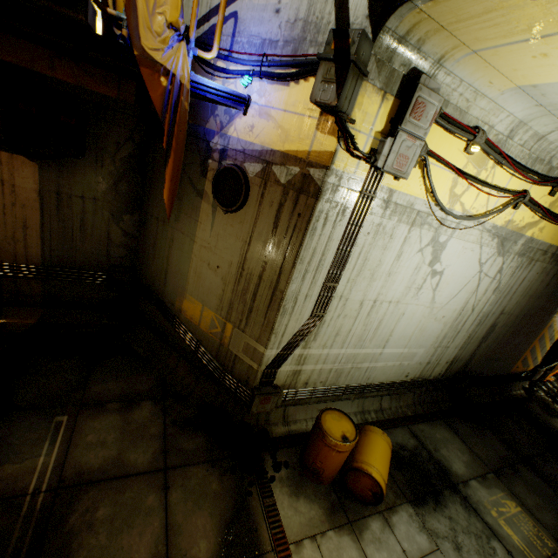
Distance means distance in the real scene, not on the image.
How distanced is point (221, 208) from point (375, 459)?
18.1 feet

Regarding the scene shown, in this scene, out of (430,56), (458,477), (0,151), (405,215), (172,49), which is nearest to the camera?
(430,56)

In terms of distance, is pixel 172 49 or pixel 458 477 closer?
pixel 172 49

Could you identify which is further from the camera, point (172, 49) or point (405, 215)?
point (405, 215)

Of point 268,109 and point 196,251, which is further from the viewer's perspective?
point 196,251

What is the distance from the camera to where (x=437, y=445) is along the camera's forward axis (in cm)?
712

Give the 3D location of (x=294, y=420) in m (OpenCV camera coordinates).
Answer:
(0.35, 3.24, 6.38)

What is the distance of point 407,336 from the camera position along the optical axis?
21.9ft

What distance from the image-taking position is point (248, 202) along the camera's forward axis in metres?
4.85

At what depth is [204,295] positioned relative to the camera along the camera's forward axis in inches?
231

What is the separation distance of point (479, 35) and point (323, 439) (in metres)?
6.13

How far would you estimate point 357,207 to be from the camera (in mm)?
4418

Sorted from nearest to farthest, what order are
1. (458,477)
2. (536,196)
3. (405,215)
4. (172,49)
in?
(172,49) < (405,215) < (536,196) < (458,477)

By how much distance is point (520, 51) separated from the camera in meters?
3.21

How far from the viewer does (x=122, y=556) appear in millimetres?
3717

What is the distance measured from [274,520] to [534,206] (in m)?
7.91

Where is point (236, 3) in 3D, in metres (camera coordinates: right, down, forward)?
(-0.65, -4.24, 4.29)

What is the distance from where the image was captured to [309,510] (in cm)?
489

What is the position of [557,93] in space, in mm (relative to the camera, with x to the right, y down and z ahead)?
(3816, -2538, 3822)

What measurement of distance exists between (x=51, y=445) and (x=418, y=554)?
6447 mm

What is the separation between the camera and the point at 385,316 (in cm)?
603

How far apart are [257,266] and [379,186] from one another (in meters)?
2.40

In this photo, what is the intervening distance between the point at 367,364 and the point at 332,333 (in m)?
1.66
